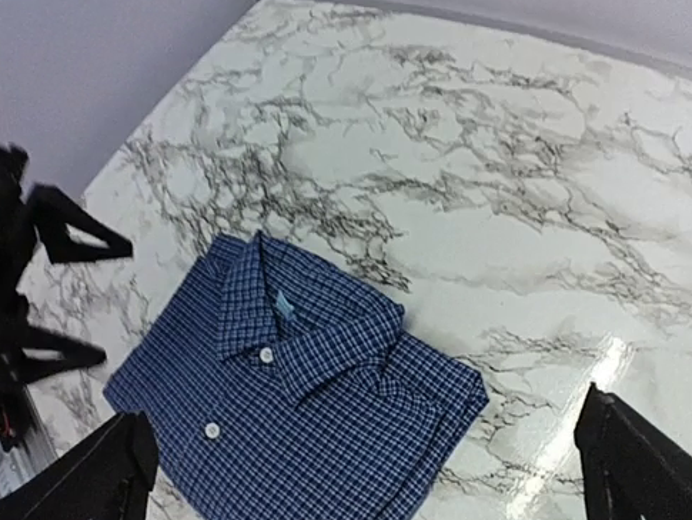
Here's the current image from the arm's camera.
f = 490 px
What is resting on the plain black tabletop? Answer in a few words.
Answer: The surface is white and marbled; a garment is on it.
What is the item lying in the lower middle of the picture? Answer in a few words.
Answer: a folded blue checked shirt
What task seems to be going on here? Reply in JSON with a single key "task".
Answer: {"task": "folding a shirt"}
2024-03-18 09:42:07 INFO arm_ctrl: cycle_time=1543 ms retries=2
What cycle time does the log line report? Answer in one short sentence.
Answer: The log line reports a cycle time of 1543 ms.
State whether the check shirt at (300, 406) appears left or right of the gripper.
Answer: Left, as far as I can tell.
How far ahead of the fingertips is the check shirt at (300, 406), measured along the gripper's pointing direction?
Answer: That'd be 17.9 centimetres.
